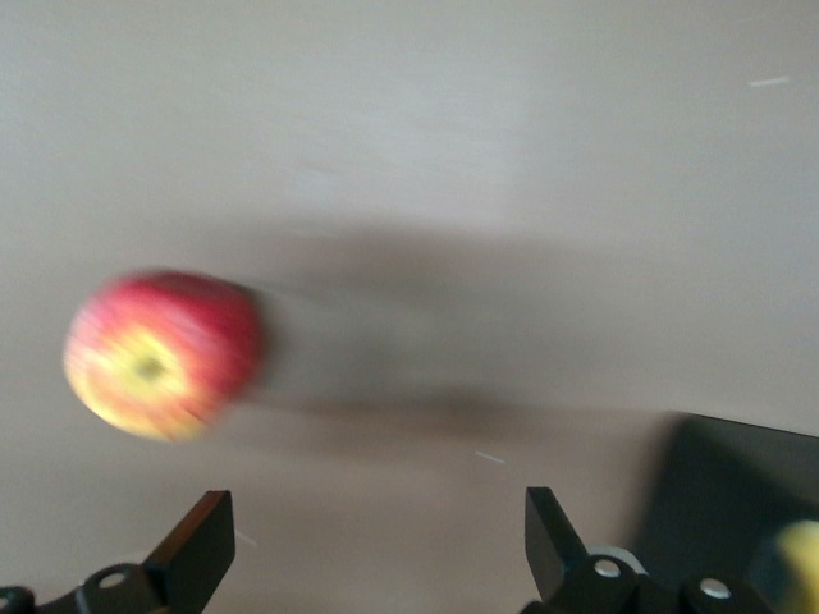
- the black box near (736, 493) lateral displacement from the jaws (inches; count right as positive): 5.7
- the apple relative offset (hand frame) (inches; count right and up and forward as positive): (-3.5, 1.7, 1.3)
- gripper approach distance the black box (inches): 1.5
